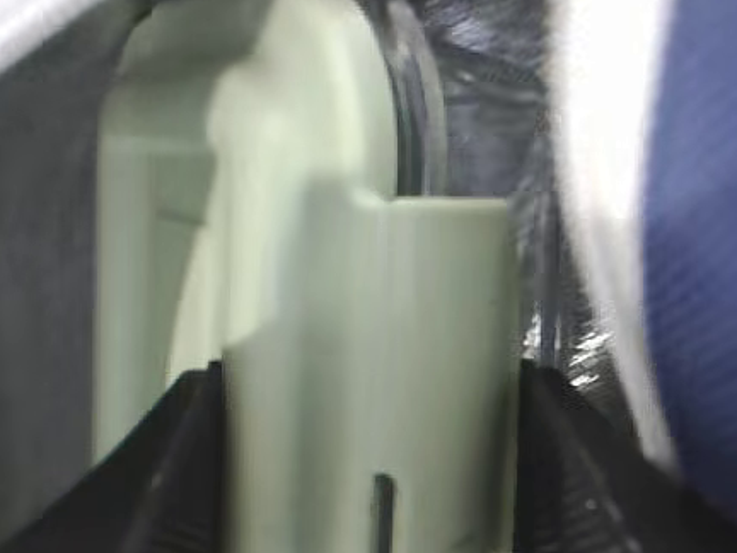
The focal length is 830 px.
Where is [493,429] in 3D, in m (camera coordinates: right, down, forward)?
(0.015, 0.018, 0.099)

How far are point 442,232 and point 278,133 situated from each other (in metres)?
0.024

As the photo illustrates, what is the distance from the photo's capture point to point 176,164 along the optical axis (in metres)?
0.121

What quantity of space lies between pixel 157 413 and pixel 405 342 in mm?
32

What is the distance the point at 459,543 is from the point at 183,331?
5.1cm

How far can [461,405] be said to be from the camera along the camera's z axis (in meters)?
0.093

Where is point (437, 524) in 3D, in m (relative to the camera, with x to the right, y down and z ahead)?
(0.007, 0.027, 0.092)

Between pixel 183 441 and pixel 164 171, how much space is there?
46mm

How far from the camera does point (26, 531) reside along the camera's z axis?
0.078 meters

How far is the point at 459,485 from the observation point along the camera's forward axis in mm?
93

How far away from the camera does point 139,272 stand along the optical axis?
0.437 feet

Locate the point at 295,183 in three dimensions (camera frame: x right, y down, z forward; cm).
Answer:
(-0.9, -1.1, 9.8)

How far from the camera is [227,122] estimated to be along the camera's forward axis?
0.107 metres

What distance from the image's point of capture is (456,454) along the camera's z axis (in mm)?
93

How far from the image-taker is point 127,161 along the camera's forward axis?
133mm

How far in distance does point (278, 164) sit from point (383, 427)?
0.033 metres

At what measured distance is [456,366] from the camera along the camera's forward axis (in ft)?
0.302
